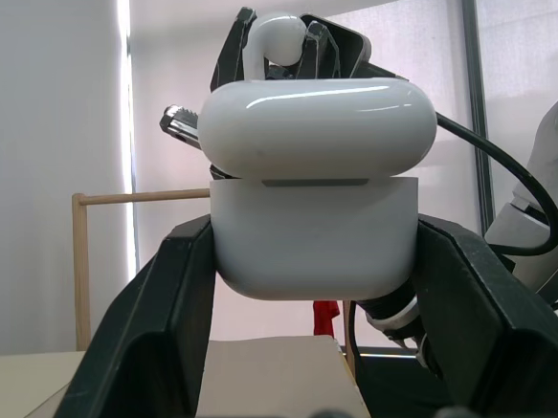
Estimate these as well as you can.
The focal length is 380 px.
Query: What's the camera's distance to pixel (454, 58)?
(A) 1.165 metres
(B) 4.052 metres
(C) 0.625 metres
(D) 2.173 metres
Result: (A) 1.165 metres
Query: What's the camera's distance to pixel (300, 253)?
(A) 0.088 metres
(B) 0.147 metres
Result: (A) 0.088 metres
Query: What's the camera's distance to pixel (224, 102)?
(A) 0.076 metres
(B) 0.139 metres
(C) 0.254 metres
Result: (A) 0.076 metres
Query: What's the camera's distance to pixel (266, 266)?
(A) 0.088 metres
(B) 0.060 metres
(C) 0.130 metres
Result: (A) 0.088 metres
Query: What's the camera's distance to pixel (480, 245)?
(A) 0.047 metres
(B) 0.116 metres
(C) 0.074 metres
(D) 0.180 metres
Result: (C) 0.074 metres
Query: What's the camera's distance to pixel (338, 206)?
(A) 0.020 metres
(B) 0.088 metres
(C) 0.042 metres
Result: (B) 0.088 metres
